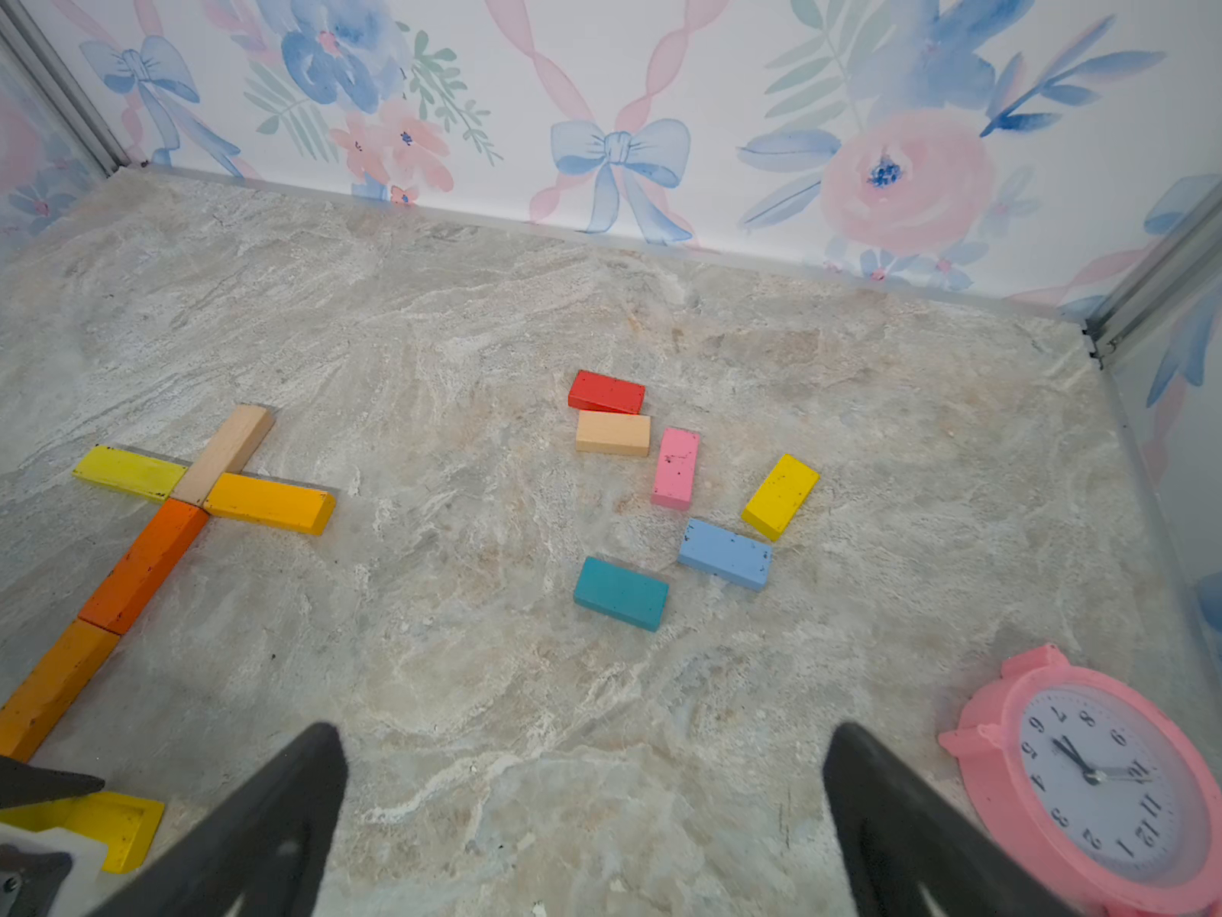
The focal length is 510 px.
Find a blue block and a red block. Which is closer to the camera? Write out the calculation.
Blue block: pixel (614, 590), depth: about 35.0 cm
Red block: pixel (599, 393), depth: about 43.9 cm
Comparison: 35.0 < 43.9
Closer: blue block
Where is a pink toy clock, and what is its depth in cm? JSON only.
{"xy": [1092, 788], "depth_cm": 28.0}
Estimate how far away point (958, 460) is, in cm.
41.8
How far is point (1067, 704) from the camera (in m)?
0.298
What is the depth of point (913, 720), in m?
0.320
